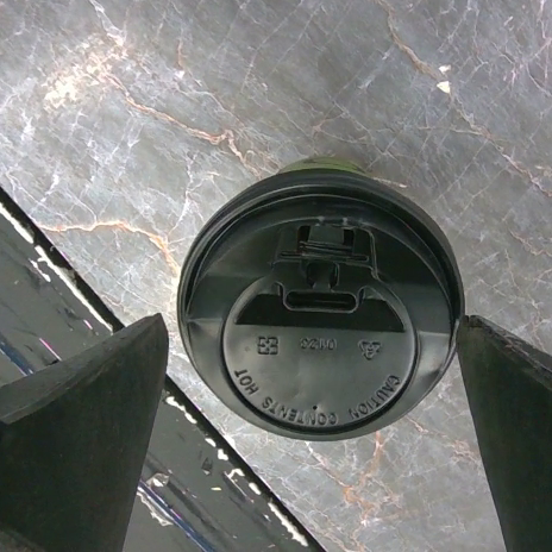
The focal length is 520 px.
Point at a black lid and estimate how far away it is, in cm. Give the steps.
Position in the image: (320, 284)
Opposite edges: (205, 228), (435, 382)
Size in pixels = sqrt((435 - 205)**2 + (382 - 228)**2) = 277 px
Real size ~ 8.4 cm
Depth = focal length * real size / size in pixels = 520 * 8.4 / 277 = 15.8 cm
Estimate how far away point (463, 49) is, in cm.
23.0
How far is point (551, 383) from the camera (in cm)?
9.3
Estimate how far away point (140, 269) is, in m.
0.274
